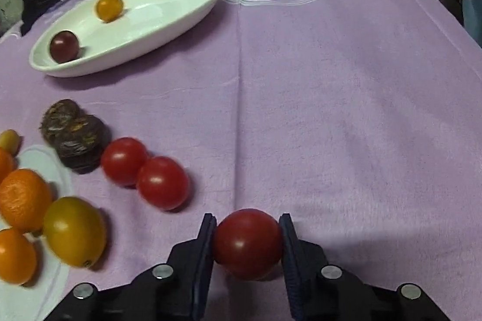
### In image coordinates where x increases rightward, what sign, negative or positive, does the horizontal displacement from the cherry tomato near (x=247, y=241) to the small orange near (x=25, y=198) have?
negative

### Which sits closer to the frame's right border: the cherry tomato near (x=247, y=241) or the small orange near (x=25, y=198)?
the cherry tomato

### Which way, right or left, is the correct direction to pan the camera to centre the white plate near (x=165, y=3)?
left

